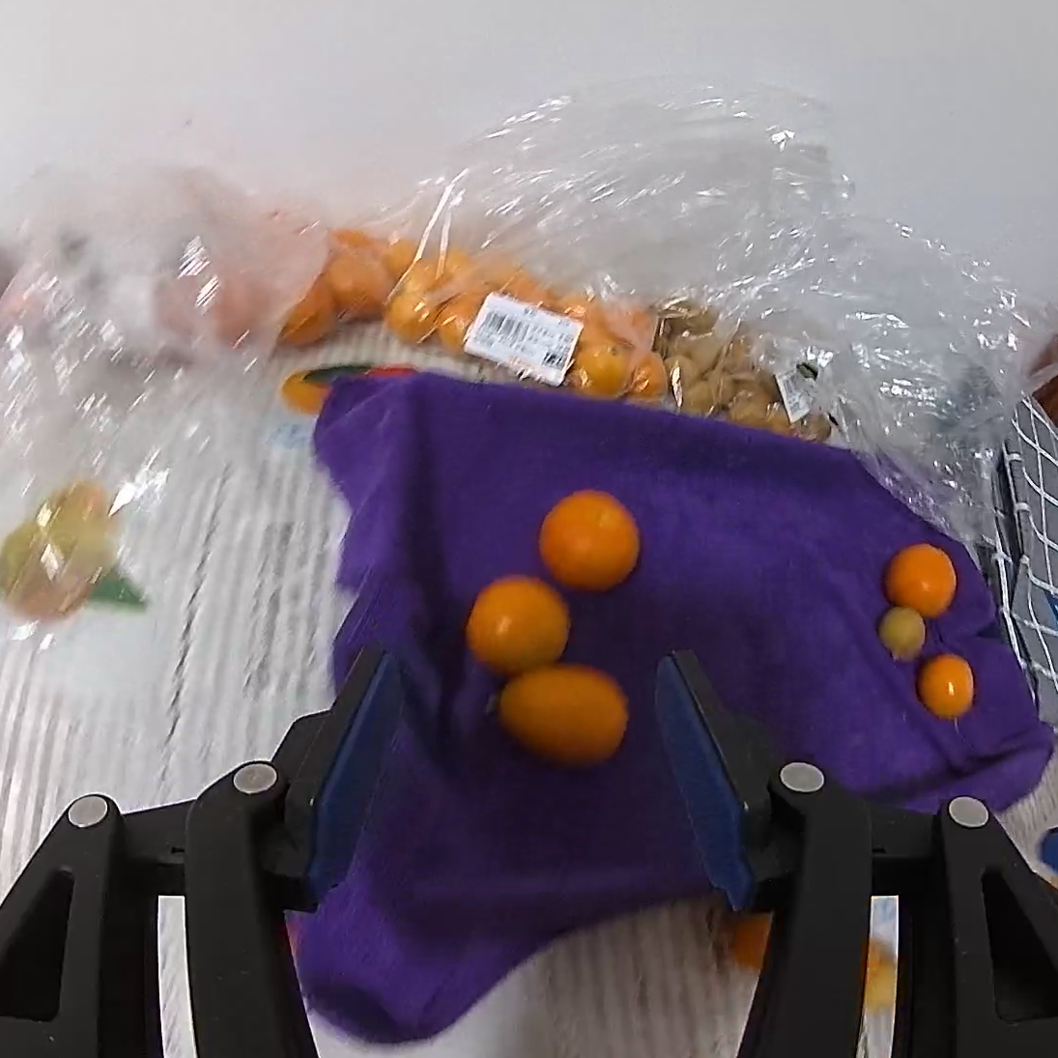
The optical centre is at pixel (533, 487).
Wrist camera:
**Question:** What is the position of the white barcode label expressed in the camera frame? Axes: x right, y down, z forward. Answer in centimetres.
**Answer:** [-0.2, -9.5, 31.9]

